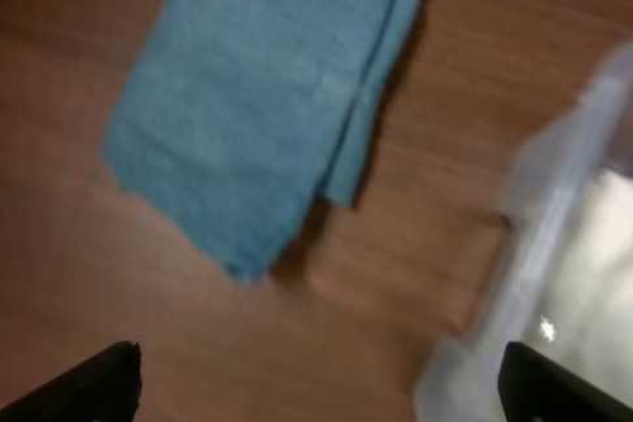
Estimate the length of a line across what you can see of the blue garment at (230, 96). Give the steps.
True size: about 18.2 cm
Opposite edges: (137, 64), (368, 143)
Size in the image = sqrt((368 - 137)^2 + (143 - 64)^2) = 244 px
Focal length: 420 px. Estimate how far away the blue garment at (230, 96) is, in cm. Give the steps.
Distance from the camera = focal length * true size / size in the image = 420 * 18.2 / 244 = 31.3 cm
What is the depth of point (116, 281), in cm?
34.9
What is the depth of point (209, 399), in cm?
34.1
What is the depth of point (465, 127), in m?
0.333
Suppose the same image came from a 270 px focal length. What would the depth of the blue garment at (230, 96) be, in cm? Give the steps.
Distance from the camera = focal length * true size / size in the image = 270 * 18.2 / 244 = 20.1 cm
